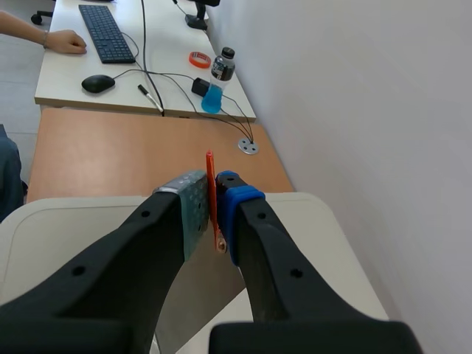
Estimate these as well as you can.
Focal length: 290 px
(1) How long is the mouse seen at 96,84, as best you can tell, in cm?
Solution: 9.3 centimetres
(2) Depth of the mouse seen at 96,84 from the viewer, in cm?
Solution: 86.4 centimetres
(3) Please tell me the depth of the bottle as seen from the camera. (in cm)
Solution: 87.0 centimetres
